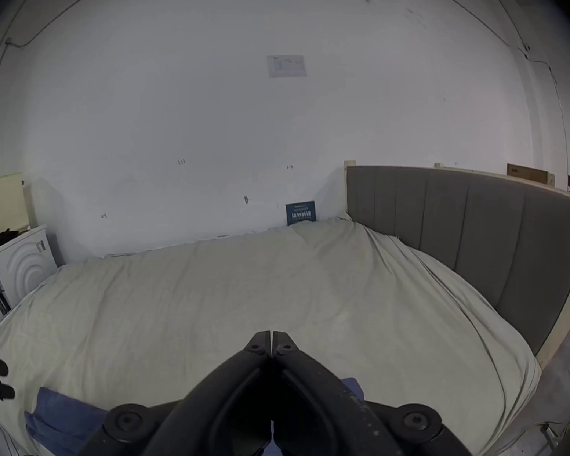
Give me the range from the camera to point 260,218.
1210 millimetres.
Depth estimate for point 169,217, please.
It's about 1112 millimetres away.
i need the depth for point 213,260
795 millimetres or so.
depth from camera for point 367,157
The depth is 1218 millimetres.
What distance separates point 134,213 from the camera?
Close to 1063 millimetres.
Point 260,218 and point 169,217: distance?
Looks like 548 millimetres.
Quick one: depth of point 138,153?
The depth is 986 millimetres.
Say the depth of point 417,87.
1126 millimetres, roughly.
